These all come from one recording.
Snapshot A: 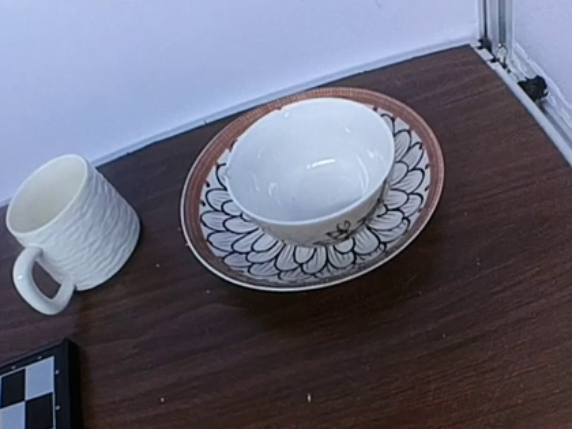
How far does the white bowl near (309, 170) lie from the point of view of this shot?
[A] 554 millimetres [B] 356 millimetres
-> [B]
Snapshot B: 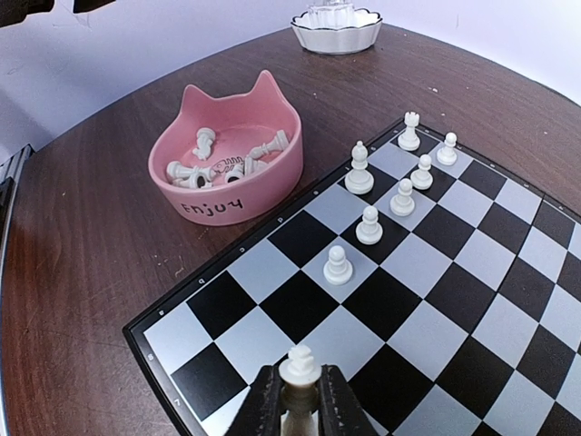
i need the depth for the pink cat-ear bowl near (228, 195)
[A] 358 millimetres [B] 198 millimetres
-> [B]
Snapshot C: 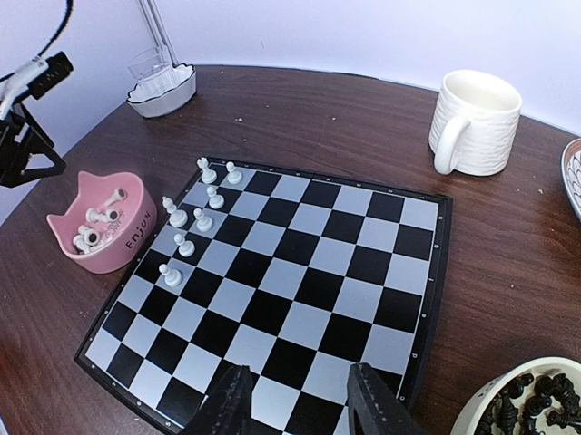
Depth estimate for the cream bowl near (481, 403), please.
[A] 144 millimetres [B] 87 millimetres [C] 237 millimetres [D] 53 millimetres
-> [A]
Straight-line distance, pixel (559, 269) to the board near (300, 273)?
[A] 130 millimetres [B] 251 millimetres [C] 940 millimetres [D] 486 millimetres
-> [B]
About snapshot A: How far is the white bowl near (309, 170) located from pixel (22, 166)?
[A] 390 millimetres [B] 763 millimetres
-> [A]
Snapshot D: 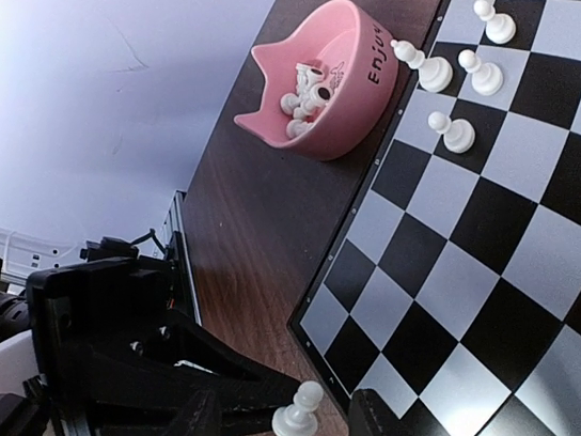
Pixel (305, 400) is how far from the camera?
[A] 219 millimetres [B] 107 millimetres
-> [B]
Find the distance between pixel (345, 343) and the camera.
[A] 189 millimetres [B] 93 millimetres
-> [A]
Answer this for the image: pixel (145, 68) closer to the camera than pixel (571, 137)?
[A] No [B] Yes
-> [A]
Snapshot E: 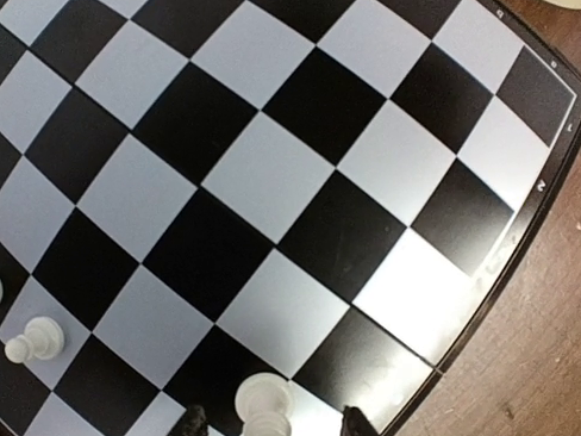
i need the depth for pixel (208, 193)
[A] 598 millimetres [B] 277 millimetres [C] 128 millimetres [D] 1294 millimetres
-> [C]
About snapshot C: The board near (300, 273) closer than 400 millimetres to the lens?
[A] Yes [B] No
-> [A]
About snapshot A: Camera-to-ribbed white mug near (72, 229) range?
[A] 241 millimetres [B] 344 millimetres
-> [B]
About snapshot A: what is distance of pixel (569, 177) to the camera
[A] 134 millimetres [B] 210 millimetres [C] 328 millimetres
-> [C]
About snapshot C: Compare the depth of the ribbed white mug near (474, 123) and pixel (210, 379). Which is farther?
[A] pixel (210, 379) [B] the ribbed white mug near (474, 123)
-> [B]
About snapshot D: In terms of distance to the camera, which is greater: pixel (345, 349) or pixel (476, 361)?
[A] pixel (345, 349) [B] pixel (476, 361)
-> [A]
